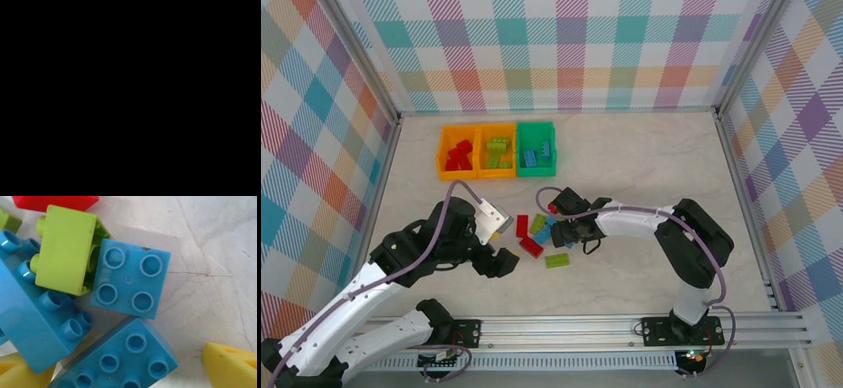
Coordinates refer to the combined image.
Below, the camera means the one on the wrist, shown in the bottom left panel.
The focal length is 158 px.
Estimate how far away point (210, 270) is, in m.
0.087
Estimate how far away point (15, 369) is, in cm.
6.4
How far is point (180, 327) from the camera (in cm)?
9.2
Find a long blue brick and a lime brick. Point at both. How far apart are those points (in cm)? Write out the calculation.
Long blue brick: pixel (136, 349), depth ≈ 7.3 cm
Lime brick: pixel (64, 252), depth ≈ 6.0 cm
Offset in the image plane ≈ 5.1 cm
Depth offset = 7.3 − 6.0 = 1.3 cm
Straight-line distance = √(offset in the image plane² + depth offset²) = √(5.1² + 1.3²) = 5.3 cm
